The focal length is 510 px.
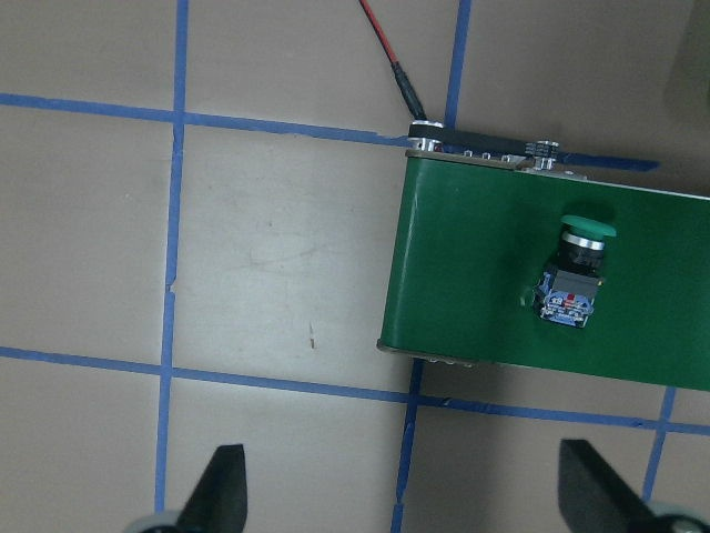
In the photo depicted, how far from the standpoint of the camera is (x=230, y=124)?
0.456 metres

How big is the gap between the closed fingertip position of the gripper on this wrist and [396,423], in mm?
353

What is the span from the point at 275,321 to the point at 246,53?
0.788 feet

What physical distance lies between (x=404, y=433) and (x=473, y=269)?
0.196m

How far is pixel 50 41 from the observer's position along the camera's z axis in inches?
17.66

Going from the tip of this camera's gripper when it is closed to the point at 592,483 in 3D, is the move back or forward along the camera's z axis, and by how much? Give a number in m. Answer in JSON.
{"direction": "back", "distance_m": 0.037}

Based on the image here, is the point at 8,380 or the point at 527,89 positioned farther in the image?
the point at 8,380

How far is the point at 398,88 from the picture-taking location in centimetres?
44.6

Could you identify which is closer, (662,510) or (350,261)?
(350,261)

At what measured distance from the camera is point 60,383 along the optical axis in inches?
19.88

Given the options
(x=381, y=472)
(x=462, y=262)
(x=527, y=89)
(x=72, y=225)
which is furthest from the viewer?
(x=381, y=472)

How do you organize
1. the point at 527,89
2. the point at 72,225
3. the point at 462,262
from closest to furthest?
the point at 462,262 < the point at 527,89 < the point at 72,225

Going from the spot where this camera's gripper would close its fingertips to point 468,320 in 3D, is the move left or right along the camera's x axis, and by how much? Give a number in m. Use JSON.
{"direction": "right", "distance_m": 0.074}

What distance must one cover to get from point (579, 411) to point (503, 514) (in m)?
0.130

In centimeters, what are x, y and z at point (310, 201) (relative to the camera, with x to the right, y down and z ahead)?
(-4.3, -6.1, 46.5)

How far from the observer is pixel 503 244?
15.51 inches

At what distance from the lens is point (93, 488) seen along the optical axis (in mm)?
524

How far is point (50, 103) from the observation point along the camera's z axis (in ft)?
1.502

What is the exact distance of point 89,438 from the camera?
0.514 m

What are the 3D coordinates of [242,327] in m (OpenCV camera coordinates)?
(-0.110, 0.055, 0.489)

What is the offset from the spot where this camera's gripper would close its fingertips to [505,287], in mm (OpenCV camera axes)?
(102, -43, 239)

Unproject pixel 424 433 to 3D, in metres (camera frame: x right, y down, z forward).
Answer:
(0.065, 0.161, 0.501)

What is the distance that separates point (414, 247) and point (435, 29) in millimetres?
192

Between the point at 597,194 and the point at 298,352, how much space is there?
0.292 m

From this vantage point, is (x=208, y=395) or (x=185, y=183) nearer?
(x=185, y=183)

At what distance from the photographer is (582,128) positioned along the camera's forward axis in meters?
0.447

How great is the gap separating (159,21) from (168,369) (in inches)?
12.42
